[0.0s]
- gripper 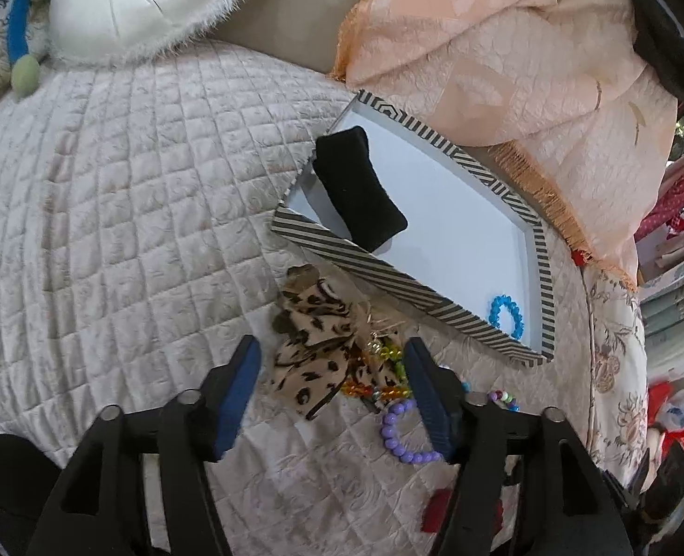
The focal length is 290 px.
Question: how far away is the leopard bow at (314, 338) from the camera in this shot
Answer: Looks like 128 mm.

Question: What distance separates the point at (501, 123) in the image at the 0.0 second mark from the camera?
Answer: 335 mm, roughly.

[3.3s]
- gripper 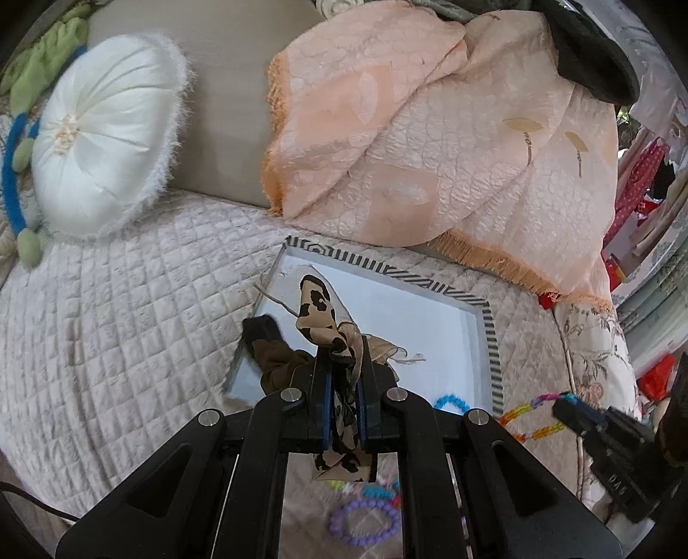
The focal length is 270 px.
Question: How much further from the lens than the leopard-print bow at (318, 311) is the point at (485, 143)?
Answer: Roughly 222 mm.

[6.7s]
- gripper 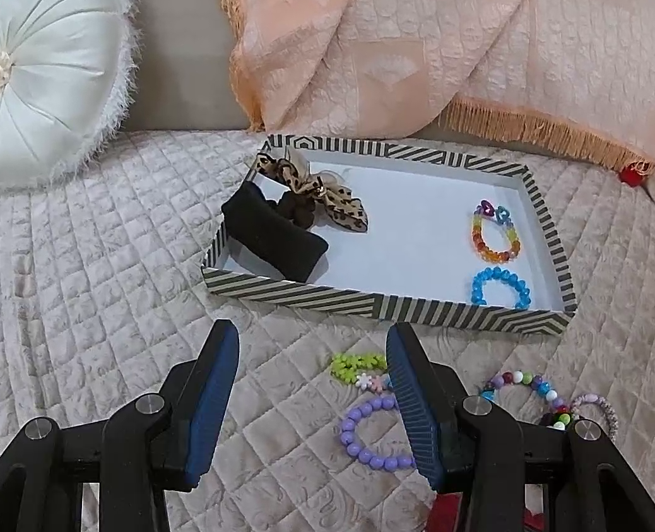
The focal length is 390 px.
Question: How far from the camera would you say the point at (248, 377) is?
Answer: The camera is 285 mm from the point at (248, 377).

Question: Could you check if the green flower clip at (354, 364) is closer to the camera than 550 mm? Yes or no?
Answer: yes

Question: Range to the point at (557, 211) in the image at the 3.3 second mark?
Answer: Roughly 362 mm from the viewpoint.

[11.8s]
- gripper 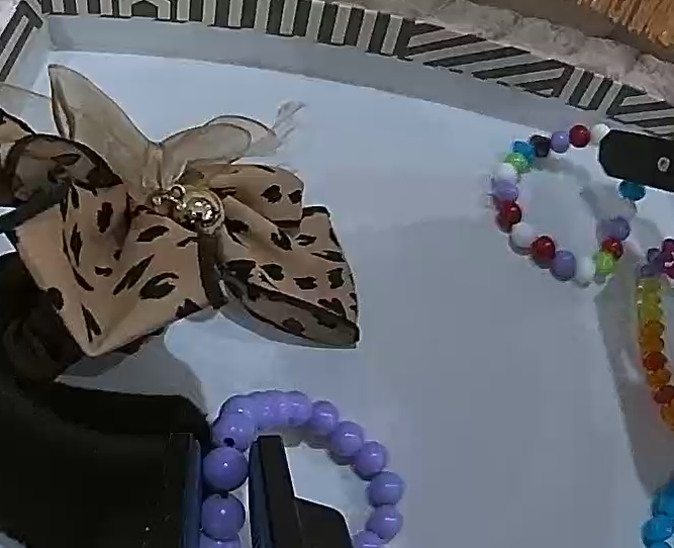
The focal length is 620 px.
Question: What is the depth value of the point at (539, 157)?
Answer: That's 251 mm.

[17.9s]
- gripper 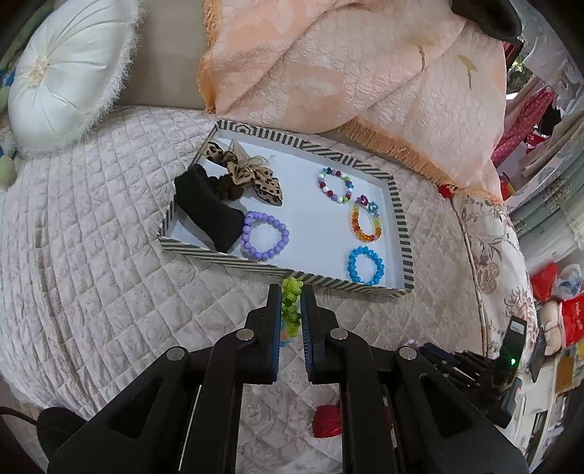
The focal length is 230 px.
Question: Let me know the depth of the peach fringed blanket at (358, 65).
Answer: 299 mm.

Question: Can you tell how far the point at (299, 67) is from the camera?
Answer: Looks like 317 mm.

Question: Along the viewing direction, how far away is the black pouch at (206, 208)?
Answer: About 226 mm.

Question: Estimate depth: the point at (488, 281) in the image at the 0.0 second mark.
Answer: It's about 300 mm away.

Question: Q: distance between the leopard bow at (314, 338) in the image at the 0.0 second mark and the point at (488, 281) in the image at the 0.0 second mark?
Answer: roughly 250 mm

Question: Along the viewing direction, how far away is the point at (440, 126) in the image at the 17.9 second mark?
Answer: The point at (440, 126) in the image at the 17.9 second mark sits about 376 mm away.

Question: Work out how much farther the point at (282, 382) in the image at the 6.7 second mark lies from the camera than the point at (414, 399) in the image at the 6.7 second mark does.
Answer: 195 mm more distance.

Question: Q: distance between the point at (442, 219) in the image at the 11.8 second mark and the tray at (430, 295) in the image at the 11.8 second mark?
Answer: The distance is about 33 mm.

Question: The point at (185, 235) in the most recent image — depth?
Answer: Roughly 254 mm from the viewpoint.

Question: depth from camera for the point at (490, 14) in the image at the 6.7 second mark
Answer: That's 390 mm.

